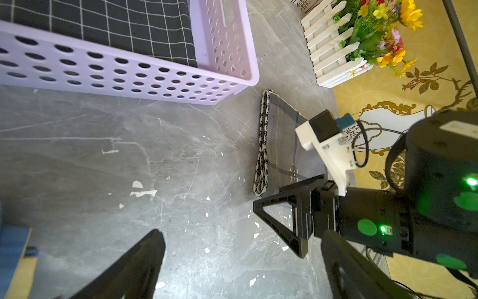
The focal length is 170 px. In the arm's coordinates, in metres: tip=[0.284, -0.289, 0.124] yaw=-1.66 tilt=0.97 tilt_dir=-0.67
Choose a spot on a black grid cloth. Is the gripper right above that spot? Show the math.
Black grid cloth: pixel (147, 27)
Spot straight below the gripper: (173, 219)
Gap right in the picture ≈ -0.058 m
Gap up in the picture ≈ 0.178 m
Picture right, in the arm's axes = (cos(yaw), sin(yaw)) = (cos(-1.66), sin(-1.66)) = (-0.089, -0.996)
Picture up, in the arm's axes = (-sin(yaw), cos(yaw)) = (0.996, -0.089)
Move = gap right × picture right + gap up × picture up = -0.058 × (-0.089, -0.996) + 0.178 × (0.996, -0.089) = (0.182, 0.042) m
Target = tip + move = (0.284, -0.289) + (0.182, 0.042) = (0.466, -0.247) m
Length of the move = √(0.182² + 0.042²) = 0.187 m
Lined up (within 0.02 m)? 0.187 ≥ 0.02, so no
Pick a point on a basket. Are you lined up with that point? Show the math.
Basket: pixel (47, 60)
Spot straight below the gripper: (173, 219)
Gap right in the picture ≈ -0.109 m
Gap up in the picture ≈ 0.103 m
Picture right, in the arm's axes = (cos(yaw), sin(yaw)) = (cos(-1.66), sin(-1.66)) = (-0.089, -0.996)
Picture up, in the arm's axes = (-sin(yaw), cos(yaw)) = (0.996, -0.089)
Move = gap right × picture right + gap up × picture up = -0.109 × (-0.089, -0.996) + 0.103 × (0.996, -0.089) = (0.112, 0.099) m
Target = tip + move = (0.284, -0.289) + (0.112, 0.099) = (0.396, -0.190) m
Length of the move = √(0.112² + 0.099²) = 0.149 m
Lined up (within 0.02 m)? 0.149 ≥ 0.02, so no
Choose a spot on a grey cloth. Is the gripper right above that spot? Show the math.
Grey cloth: pixel (296, 164)
Spot straight below the gripper: (173, 219)
Gap right in the picture ≈ 0.245 m
Gap up in the picture ≈ 0.085 m
Picture right, in the arm's axes = (cos(yaw), sin(yaw)) = (cos(-1.66), sin(-1.66)) = (-0.089, -0.996)
Picture up, in the arm's axes = (-sin(yaw), cos(yaw)) = (0.996, -0.089)
Move = gap right × picture right + gap up × picture up = 0.245 × (-0.089, -0.996) + 0.085 × (0.996, -0.089) = (0.063, -0.252) m
Target = tip + move = (0.284, -0.289) + (0.063, -0.252) = (0.347, -0.541) m
Length of the move = √(0.063² + (-0.252)²) = 0.260 m
Lined up (within 0.02 m)? 0.260 ≥ 0.02, so no
